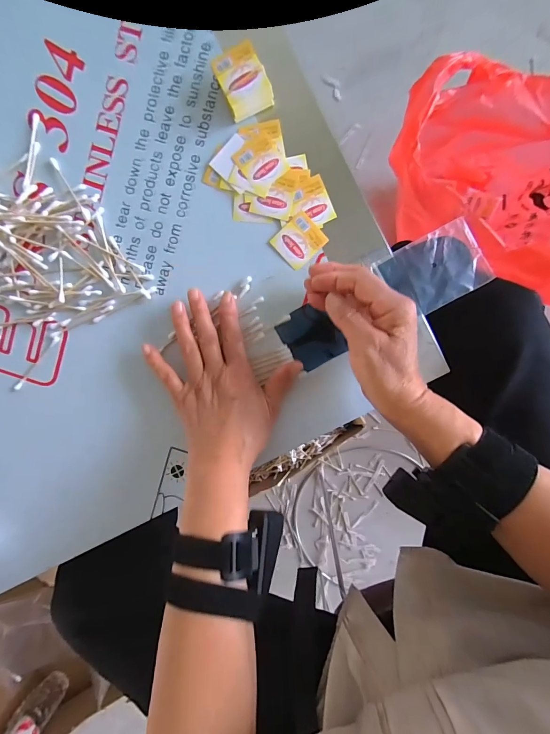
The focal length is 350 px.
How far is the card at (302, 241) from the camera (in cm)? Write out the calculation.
Edges: (282, 259), (316, 224)
True size ≈ 4.7 cm
Size in the image = √((316 - 282)² + (259 - 224)²) = 49 px
Distance = focal length × true size / size in the image = 350 × 4.7 / 49 = 33.6 cm
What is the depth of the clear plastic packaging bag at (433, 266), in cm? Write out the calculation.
Edges: (384, 282), (473, 236)
True size ≈ 9.6 cm
Size in the image = √((473 - 384)² + (282 - 236)²) = 100 px
Distance = focal length × true size / size in the image = 350 × 9.6 / 100 = 33.6 cm
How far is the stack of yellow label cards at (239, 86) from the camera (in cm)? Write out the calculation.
Edges: (229, 48), (258, 113)
True size ≈ 6.5 cm
Size in the image = √((258 - 229)² + (113 - 48)²) = 71 px
Distance = focal length × true size / size in the image = 350 × 6.5 / 71 = 32.0 cm
